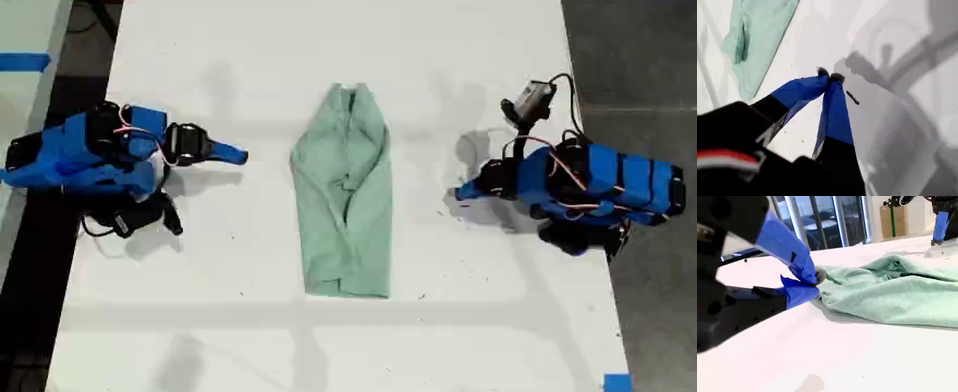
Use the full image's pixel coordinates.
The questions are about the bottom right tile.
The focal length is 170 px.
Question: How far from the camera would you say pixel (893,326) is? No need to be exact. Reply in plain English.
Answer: 186 mm, roughly.

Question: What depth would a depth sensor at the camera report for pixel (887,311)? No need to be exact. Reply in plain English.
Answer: It's about 193 mm away.

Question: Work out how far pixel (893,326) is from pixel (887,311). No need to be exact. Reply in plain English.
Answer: approx 18 mm

